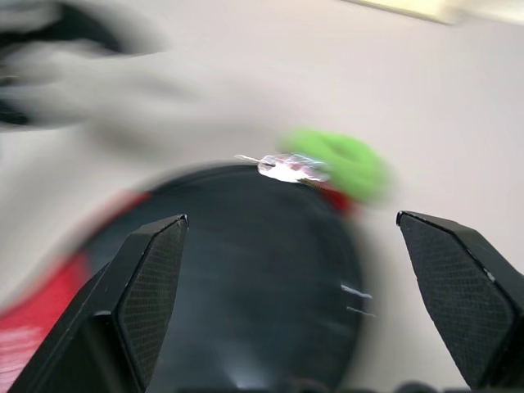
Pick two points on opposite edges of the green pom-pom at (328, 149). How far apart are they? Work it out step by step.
Real size: about 8.2 cm
Opposite edges: (299, 129), (382, 187)
Size in the image = sqrt((382 - 299)^2 + (187 - 129)^2) = 101 px
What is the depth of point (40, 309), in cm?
19.2
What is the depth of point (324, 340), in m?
0.171
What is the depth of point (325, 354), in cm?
16.7
